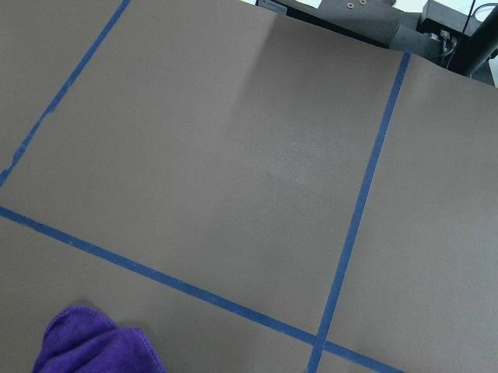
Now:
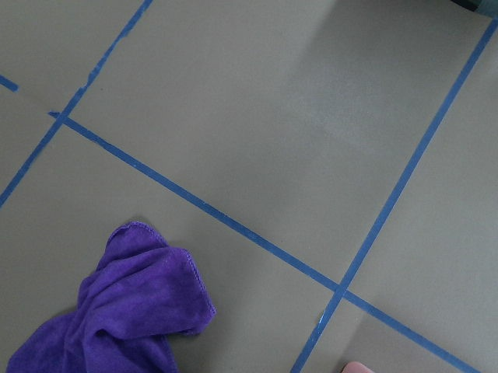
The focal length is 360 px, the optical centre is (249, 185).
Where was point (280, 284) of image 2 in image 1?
[252, 349]
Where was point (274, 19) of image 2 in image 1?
[203, 77]
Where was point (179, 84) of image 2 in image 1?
[113, 150]
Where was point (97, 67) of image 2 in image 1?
[23, 145]
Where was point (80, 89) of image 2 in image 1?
[4, 171]
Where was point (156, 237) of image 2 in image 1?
[102, 320]
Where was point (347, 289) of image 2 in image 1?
[326, 339]
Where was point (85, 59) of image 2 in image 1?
[9, 139]
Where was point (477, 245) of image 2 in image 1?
[447, 265]
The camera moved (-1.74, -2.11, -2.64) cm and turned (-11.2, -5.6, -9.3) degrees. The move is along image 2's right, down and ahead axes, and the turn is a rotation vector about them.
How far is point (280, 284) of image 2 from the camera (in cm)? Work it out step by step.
Same point in image 1: (252, 349)
Lens distortion: small
With the camera's turn undone = (252, 349) rotated by (11.2, 5.6, 9.3) degrees = (266, 272)
Shift in x = 266 − 280 = -14 px
Pixels from centre = 266 − 249 = 17 px
Depth = (focal length × move right − pixels from centre × move ahead) ÷ shift = (360 × (-1.74) − 17 × (-2.64)) ÷ (-14) = (-626.4 − (-44.88)) ÷ (-14) = -581.52 ÷ (-14) = 41.5 cm
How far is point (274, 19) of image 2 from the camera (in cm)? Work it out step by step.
Same point in image 1: (203, 77)
Lens distortion: small
With the camera's turn undone = (203, 77) rotated by (11.2, 5.6, 9.3) degrees = (261, -8)
Shift in y = -8 − 19 = -27 px
Pixels from centre = -8 − 185 = -193 px
Depth = (focal length × move down − pixels from centre × move ahead) ÷ shift = (360 × (-2.11) − (-193) × (-2.64)) ÷ (-27) = (-759.6 − 509.52) ÷ (-27) = -1269.12 ÷ (-27) = 47.0 cm
